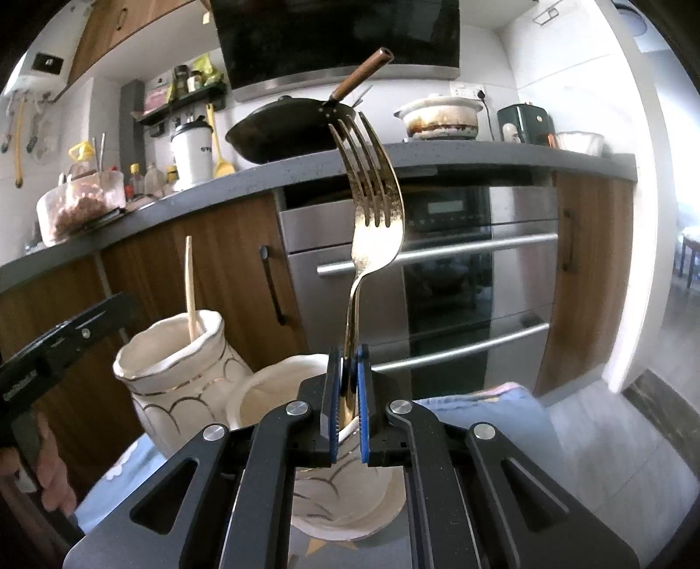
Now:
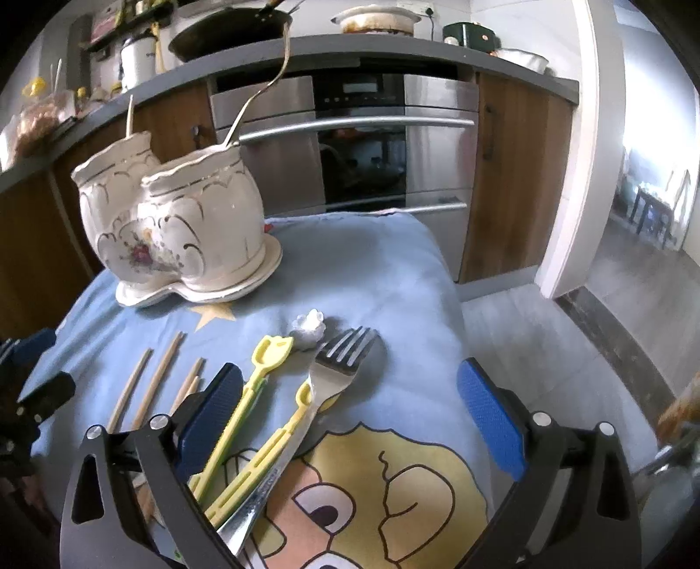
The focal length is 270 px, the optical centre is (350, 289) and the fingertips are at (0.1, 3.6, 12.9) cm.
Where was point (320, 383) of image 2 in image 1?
out of view
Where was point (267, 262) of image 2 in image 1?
[389, 505]
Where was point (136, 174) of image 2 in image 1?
[215, 401]
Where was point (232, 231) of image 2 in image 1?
[364, 497]
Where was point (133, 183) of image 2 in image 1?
[212, 411]
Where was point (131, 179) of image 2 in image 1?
[208, 408]
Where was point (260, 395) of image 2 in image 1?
out of view
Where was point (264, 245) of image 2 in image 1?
[386, 488]
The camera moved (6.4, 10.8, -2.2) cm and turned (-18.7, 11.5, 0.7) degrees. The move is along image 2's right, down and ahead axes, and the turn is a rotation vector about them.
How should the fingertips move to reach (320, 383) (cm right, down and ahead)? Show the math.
Same point in image 1: out of view, so can't triangulate
Depth by eye ≈ 13.7 cm
Right of the camera ≈ -1.6 cm
Down from the camera ≈ 5.0 cm
From the fingertips = (right, down, depth) - fingertips = (-1.6, 5.0, 13.7) - (0.1, 3.6, 12.9) = (-1.7, 1.4, 0.8) cm
If I closed now, would that point be between the fingertips? maybe
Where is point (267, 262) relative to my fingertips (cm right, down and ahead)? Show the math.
Same point in image 1: (389, 505)
Lens distortion: too large to triangulate
Depth by eye ≈ 20.7 cm
Right of the camera ≈ -6.6 cm
Down from the camera ≈ -2.1 cm
From the fingertips = (right, down, depth) - fingertips = (-6.6, -2.1, 20.7) - (0.1, 3.6, 12.9) = (-6.7, -5.7, 7.8) cm
If I closed now, would that point be between the fingertips? no
